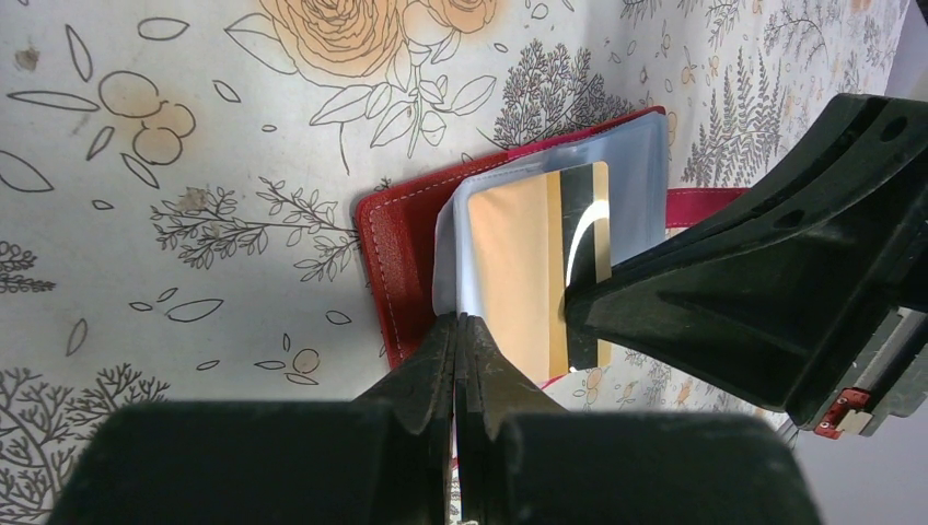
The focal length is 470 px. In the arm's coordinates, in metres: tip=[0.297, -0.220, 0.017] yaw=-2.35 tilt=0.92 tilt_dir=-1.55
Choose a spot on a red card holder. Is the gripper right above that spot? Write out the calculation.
Red card holder: at (397, 212)
Where the gripper would land: (441, 319)
Offset right in the image ≈ -0.017 m
Offset up in the image ≈ 0.037 m
Image right, in the arm's axes = (cos(yaw), sin(yaw)) = (cos(-2.35), sin(-2.35)) = (-0.703, -0.711)
Image up, in the arm's axes = (-sin(yaw), cos(yaw)) = (0.711, -0.703)
Move = offset right × image right + offset up × image up = -0.017 × (-0.703, -0.711) + 0.037 × (0.711, -0.703) = (0.038, -0.014) m
New position = tip + move = (0.297, -0.220) + (0.038, -0.014) = (0.335, -0.234) m
Length of the move = √(0.038² + (-0.014)²) = 0.040 m
Lined up (within 0.02 m)? 0.040 ≥ 0.02, so no
